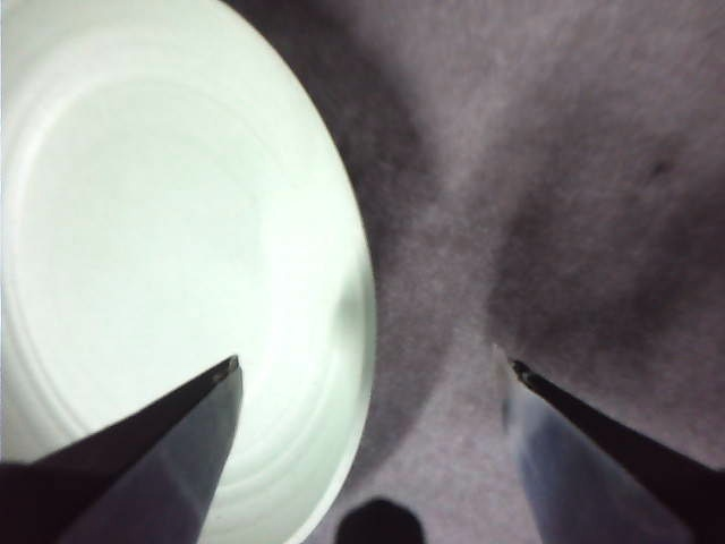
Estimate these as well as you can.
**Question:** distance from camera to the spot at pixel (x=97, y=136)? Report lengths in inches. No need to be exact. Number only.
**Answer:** 7

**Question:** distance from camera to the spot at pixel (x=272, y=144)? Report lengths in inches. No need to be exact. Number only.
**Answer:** 6

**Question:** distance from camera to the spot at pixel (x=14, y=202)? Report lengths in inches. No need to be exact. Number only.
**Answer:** 8

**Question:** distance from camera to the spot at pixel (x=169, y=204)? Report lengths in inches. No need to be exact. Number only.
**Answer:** 7

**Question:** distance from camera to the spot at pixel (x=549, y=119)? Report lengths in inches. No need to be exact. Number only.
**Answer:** 5

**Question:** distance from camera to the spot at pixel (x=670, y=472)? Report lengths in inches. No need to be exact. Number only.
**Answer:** 3

